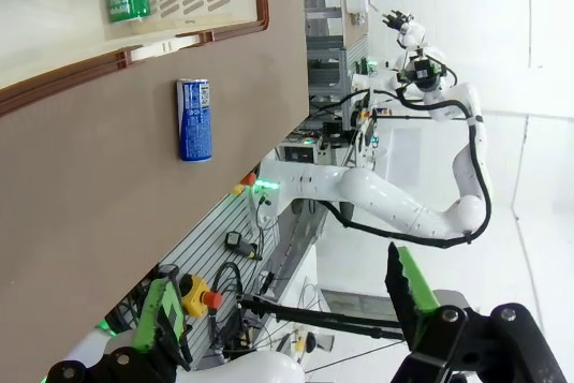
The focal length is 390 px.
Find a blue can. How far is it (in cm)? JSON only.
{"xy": [192, 91], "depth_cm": 60.3}
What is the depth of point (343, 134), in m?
3.26
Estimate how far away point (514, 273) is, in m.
3.34
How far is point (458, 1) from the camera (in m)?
3.70
